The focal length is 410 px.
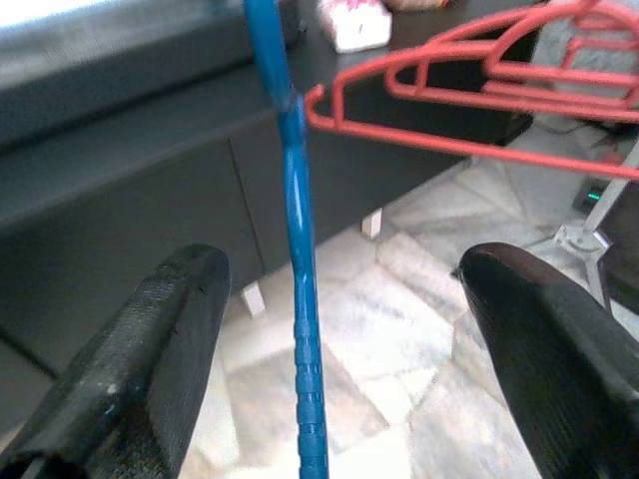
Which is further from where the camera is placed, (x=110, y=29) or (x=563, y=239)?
(x=563, y=239)

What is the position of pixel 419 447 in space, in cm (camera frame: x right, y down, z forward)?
(17.8, 38.7, 76.4)

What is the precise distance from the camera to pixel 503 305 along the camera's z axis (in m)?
0.083

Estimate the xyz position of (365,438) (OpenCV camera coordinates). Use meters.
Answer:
(0.077, 0.378, 0.780)

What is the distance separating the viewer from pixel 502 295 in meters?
0.084

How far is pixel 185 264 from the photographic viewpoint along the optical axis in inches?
3.22

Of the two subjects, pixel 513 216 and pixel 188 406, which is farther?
pixel 513 216

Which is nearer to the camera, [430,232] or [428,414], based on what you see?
[428,414]

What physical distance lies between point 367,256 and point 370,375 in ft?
1.067

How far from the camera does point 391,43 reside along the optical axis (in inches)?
26.75

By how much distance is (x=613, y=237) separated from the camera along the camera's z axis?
846mm

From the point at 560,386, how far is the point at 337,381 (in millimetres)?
838

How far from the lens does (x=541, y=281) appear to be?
0.244ft

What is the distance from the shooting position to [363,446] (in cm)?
77.0

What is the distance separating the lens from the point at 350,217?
823 mm

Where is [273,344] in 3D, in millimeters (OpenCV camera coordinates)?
(-120, 233, 922)

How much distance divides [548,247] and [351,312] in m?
0.530

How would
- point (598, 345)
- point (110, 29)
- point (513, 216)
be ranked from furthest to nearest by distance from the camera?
1. point (513, 216)
2. point (110, 29)
3. point (598, 345)

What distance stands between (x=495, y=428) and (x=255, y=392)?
48.3 centimetres

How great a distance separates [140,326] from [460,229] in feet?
3.732

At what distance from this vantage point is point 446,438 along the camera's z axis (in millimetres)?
772

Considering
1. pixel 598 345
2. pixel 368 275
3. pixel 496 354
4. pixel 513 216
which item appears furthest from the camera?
pixel 513 216

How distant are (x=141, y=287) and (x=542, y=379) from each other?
0.072m
